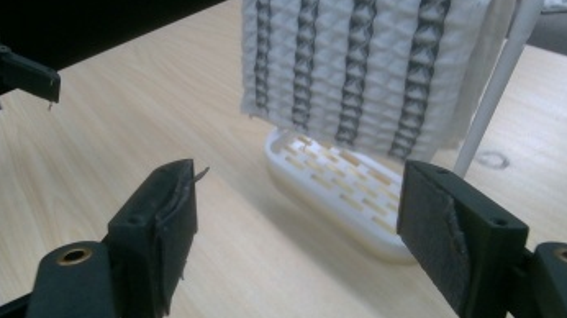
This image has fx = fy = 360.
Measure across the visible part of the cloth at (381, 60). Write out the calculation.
Physical size ≈ 14.7 cm
Edge pixels: (244, 58), (494, 62)
Size in pixels = √((494 - 244)² + (62 - 58)²) = 250 px
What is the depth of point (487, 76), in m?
0.172
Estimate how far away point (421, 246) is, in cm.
8.8
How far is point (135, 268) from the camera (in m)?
0.068
